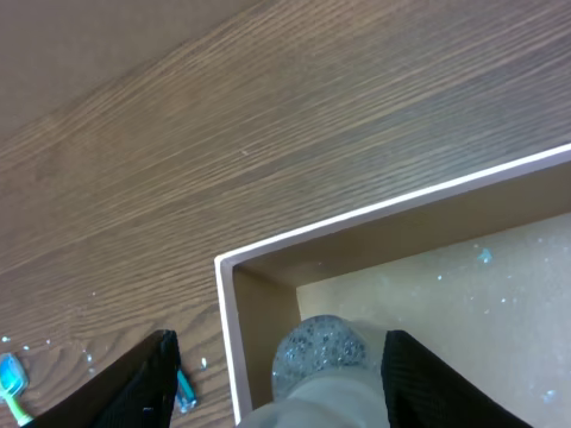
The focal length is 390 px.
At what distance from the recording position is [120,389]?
66 mm

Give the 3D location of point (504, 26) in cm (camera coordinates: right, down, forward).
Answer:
(14.8, -12.7, 26.3)

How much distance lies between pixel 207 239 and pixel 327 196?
0.098m

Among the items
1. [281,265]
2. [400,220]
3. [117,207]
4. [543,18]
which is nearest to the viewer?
[400,220]

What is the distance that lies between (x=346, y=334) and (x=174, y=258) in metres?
0.194

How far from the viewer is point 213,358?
265 millimetres

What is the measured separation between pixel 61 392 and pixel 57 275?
9.9 cm

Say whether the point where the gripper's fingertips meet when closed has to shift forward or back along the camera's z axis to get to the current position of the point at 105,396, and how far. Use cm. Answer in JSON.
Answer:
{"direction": "back", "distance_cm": 3.3}

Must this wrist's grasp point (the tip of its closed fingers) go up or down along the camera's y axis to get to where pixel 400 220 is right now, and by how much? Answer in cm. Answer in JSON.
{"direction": "up", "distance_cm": 3.2}

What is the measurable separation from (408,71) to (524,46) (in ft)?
0.236

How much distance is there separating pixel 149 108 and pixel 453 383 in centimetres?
35.8

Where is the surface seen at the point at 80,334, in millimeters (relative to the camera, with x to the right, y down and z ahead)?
(-169, 99, 310)

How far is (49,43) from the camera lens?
0.336 metres

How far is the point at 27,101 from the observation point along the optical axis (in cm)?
39.0

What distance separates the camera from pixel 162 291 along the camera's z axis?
0.969 feet

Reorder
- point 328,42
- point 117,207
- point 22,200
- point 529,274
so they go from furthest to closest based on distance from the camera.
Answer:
point 22,200, point 117,207, point 328,42, point 529,274

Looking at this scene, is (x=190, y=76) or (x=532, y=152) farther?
(x=190, y=76)

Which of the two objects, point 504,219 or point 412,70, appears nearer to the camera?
point 504,219

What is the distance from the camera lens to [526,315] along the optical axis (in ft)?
0.691

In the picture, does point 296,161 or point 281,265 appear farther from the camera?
point 296,161

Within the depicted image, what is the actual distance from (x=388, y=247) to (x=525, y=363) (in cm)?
9.3

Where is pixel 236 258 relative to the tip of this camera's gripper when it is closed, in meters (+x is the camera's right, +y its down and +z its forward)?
(-0.019, -0.015, 0.074)

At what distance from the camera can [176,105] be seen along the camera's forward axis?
0.350 metres

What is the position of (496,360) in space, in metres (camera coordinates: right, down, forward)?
(0.112, 0.078, 0.208)

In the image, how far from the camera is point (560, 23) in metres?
0.250

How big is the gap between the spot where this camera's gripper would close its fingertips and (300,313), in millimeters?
159

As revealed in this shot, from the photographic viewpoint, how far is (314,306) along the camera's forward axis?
0.249 metres
